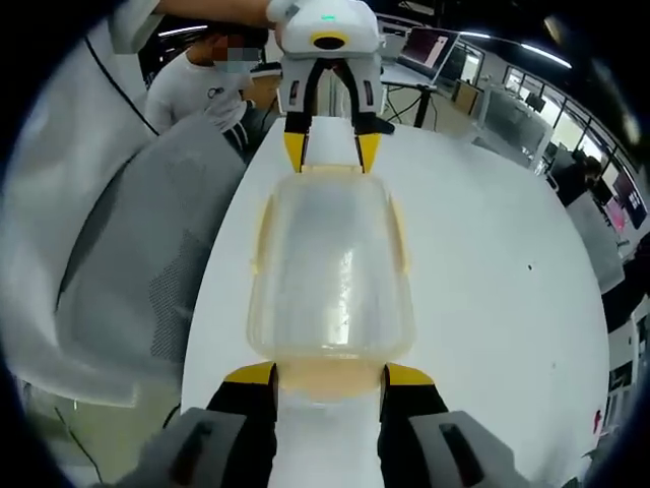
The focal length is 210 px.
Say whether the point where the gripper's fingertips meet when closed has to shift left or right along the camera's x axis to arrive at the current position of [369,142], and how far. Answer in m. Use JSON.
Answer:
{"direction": "right", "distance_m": 0.031}

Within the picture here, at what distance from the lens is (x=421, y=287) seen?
271 mm

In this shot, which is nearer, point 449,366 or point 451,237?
point 449,366

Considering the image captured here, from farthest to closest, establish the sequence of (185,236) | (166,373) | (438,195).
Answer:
(438,195), (185,236), (166,373)

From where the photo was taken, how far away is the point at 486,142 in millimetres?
877

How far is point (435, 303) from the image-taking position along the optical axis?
0.259 meters

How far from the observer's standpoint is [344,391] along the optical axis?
10.8cm

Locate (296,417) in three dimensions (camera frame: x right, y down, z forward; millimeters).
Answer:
(-34, 175, 186)

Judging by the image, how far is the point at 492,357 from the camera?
0.700ft

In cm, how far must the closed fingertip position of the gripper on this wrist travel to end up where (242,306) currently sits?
17.1

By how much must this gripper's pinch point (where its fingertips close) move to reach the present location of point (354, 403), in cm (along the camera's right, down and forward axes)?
(2.0, 10.5, 6.9)

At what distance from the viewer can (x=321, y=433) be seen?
177 millimetres

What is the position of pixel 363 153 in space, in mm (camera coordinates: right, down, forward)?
(37, -107, 196)

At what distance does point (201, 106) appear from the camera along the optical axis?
56.0 centimetres

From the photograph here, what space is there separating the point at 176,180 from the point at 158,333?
0.759ft

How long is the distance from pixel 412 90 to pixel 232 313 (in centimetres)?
330.7

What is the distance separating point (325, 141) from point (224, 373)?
49.6 centimetres

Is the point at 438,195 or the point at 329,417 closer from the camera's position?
the point at 329,417

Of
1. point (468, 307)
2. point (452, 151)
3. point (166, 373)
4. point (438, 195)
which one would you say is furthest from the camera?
point (452, 151)

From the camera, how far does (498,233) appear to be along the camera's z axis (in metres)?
0.331

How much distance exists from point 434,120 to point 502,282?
2933 mm

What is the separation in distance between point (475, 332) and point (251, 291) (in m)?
0.315

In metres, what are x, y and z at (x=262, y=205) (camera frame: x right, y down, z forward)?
(-0.107, -0.088, 0.338)

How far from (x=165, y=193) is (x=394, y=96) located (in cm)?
290.9

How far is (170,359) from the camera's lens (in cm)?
20.0

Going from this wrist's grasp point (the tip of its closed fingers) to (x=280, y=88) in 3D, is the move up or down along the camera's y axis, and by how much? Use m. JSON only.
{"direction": "up", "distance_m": 0.227}

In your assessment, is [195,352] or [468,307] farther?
[468,307]
